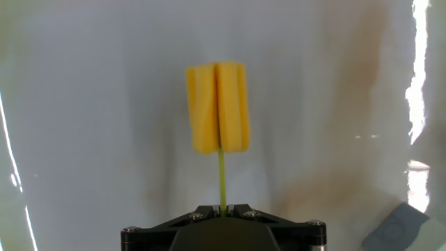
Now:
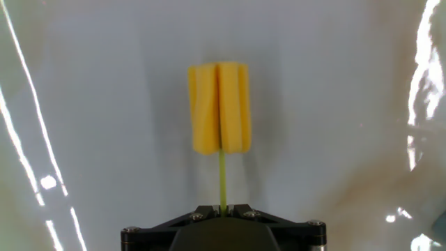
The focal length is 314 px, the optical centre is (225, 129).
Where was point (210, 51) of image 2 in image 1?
[147, 68]
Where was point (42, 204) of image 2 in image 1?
out of view
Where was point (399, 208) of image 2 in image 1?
hidden
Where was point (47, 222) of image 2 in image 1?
out of view
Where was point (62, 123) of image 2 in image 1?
out of view
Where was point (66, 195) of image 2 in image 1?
out of view
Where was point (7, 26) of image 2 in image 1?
out of view
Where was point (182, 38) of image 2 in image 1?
[122, 53]
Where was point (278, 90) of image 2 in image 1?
hidden
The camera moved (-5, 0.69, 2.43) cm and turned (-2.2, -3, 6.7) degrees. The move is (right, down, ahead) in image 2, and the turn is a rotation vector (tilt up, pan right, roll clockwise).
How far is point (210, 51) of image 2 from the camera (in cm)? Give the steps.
In image 1: (147, 68)
Lens distortion: small
Corrected for the turn = (147, 68) rotated by (2.2, 3, -6.7) degrees = (156, 65)
Parallax in x = 156 - 210 = -54 px
Pixels from centre = 156 - 225 = -69 px
Depth = (focal length * move right - pixels from centre * move ahead) / parallax = (314 * (-5) - (-69) * 2.43) / (-54) = (-1570 - (-167.67)) / (-54) = -1402.33 / (-54) = 26.0 cm
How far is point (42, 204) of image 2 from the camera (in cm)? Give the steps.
In image 1: out of view, so can't triangulate
Estimated depth ~ 28.3 cm
